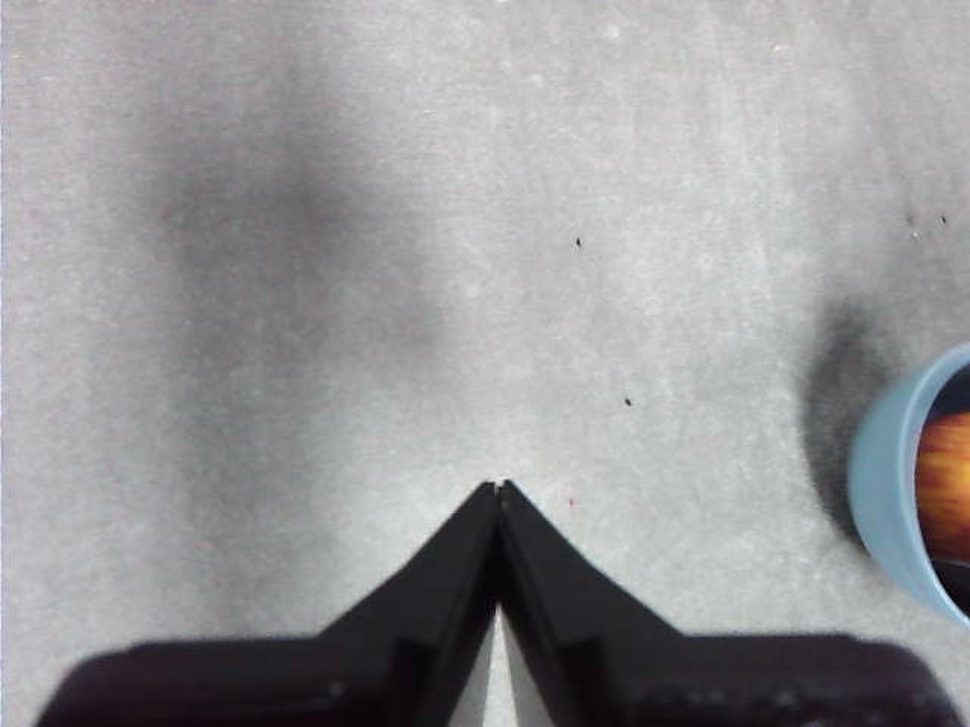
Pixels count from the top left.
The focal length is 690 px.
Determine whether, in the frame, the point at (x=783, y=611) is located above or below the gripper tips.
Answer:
below
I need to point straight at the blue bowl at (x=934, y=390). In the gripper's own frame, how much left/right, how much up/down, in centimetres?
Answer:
right 17.4 centimetres, down 3.5 centimetres
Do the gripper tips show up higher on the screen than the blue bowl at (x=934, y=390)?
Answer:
no
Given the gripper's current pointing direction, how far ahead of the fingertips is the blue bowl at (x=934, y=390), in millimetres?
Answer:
150 millimetres
